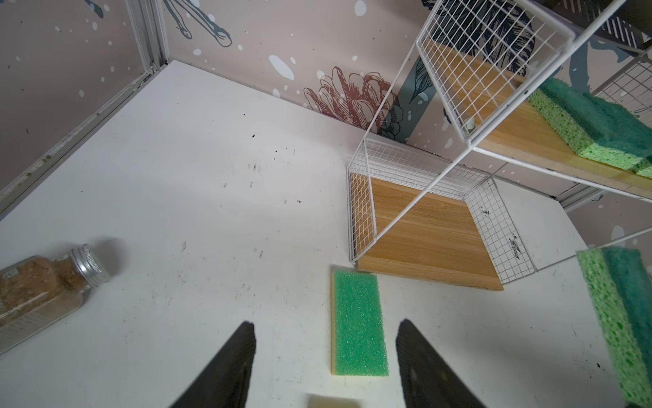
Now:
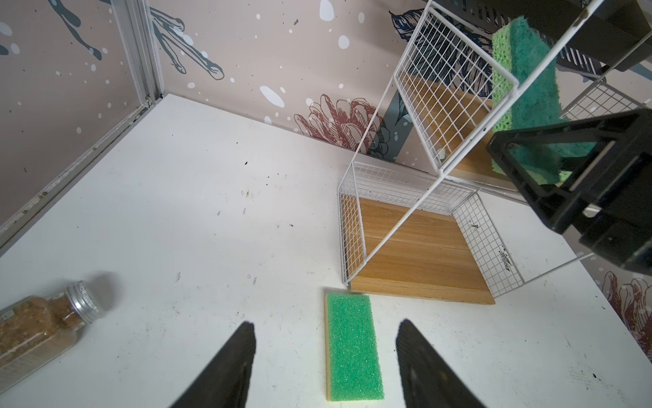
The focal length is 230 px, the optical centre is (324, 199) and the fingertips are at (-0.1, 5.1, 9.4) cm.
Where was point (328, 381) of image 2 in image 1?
[333, 356]
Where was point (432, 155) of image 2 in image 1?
[458, 126]
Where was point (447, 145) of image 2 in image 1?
[478, 114]
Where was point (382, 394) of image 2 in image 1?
[387, 371]
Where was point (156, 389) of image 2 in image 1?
[162, 354]
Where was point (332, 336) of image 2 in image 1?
[339, 312]
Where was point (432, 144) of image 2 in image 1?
[459, 113]
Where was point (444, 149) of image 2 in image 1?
[473, 118]
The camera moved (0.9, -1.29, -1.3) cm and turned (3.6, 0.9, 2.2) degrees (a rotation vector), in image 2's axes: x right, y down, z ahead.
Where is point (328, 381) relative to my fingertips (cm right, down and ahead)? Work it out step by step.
Same point in image 1: (333, 356)
Lens distortion: small
Corrected for the turn = (333, 356) rotated by (-3.6, -0.9, -2.2) degrees = (336, 378)
Shift in x = 336 - 328 = 8 px, too small to triangulate
Depth ≈ 27.7 cm
Right of the camera ≈ 0.5 cm
Down from the camera ≈ 20.7 cm
From the fingertips = (right, down, depth) - fingertips = (0.5, 20.7, 27.7) - (-0.1, 5.1, 9.4) = (0.6, 15.6, 18.3) cm
Between the fingers? no
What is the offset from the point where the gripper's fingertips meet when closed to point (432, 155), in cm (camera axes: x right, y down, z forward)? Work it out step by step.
Same point in image 1: (458, 126)
Lens distortion: small, but non-square pixels can throw off triangulation
Depth ≈ 21.9 cm
Right of the camera ≈ 10.3 cm
Down from the camera ≈ -3.8 cm
From the fingertips = (right, down, depth) - fingertips = (10.3, -3.8, 21.9) - (-0.1, 5.1, 9.4) = (10.4, -8.9, 12.5) cm
Between the fingers? no
